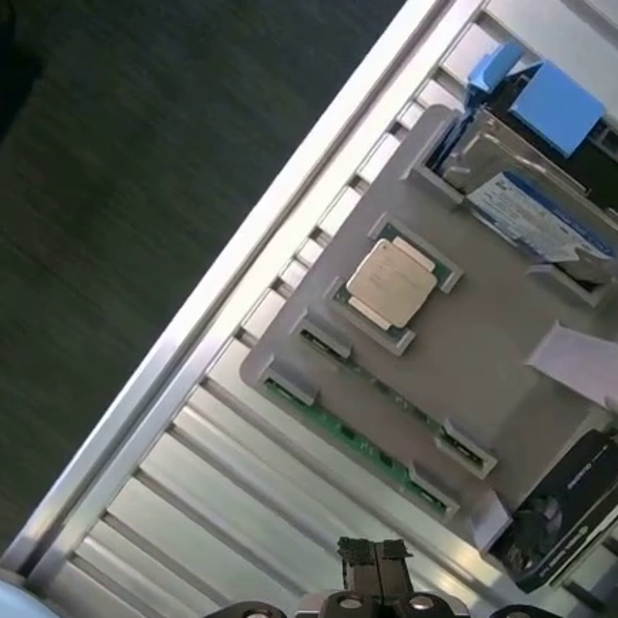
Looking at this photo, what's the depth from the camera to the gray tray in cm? About 35 cm.
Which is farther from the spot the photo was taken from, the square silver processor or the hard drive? The square silver processor.
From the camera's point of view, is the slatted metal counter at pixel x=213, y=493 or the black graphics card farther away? The slatted metal counter.
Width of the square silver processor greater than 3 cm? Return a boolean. True
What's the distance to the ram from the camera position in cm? About 35 cm.
